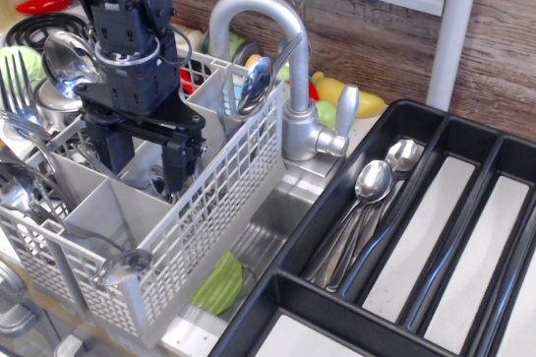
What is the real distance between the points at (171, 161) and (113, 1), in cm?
11.5
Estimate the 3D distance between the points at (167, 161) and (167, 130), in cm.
2.3
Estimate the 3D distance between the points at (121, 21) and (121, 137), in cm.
12.1
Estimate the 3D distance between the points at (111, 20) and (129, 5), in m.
0.014
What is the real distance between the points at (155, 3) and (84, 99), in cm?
11.1
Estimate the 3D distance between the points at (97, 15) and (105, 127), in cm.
9.6
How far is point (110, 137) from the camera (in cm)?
44.1
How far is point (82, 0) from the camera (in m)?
0.354
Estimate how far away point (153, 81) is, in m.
0.397
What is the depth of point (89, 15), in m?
0.365
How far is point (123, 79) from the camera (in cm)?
38.7
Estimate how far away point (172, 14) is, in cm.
39.2
